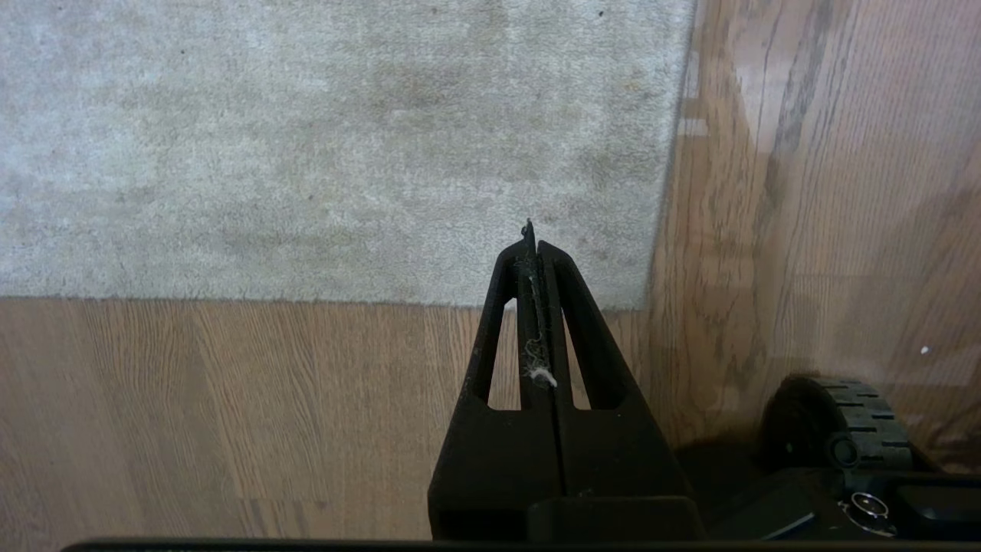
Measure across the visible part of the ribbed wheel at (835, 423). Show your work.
Actual size: about 12.6 cm
Opposite edges: (763, 422), (900, 424)
Size in the image = sqrt((900 - 763)^2 + (424 - 422)^2) = 137 px
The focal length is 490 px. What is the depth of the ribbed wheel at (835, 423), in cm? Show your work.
Depth = focal length * actual size / size in the image = 490 * 12.6 / 137 = 45.1 cm
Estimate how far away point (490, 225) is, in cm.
47.5
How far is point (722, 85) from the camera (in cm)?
43.5
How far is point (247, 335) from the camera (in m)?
0.540
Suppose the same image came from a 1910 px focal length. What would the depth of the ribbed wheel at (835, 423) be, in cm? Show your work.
Depth = focal length * actual size / size in the image = 1910 * 12.6 / 137 = 175.7 cm
